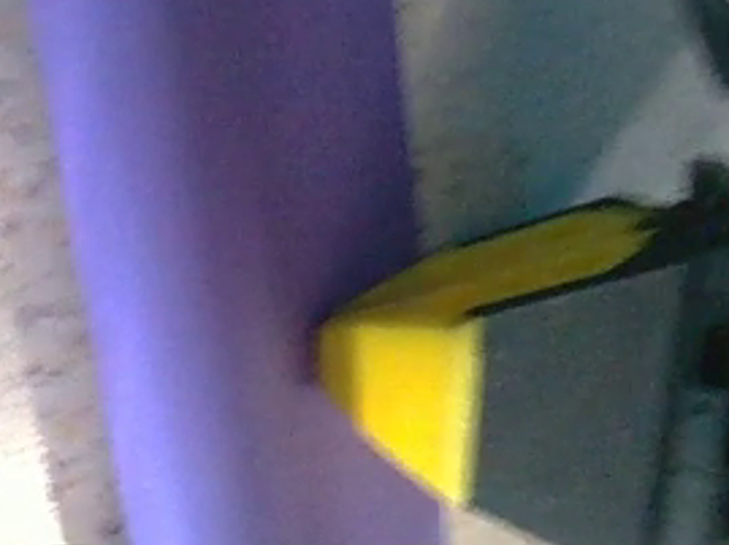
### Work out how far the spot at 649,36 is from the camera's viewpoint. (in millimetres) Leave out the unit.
273

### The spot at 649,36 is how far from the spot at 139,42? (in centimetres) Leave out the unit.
15.1

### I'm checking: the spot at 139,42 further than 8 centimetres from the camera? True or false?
True.

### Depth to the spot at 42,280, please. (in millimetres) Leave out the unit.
167

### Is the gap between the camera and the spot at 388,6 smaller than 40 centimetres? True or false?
True.

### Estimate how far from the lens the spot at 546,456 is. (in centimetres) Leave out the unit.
18.8

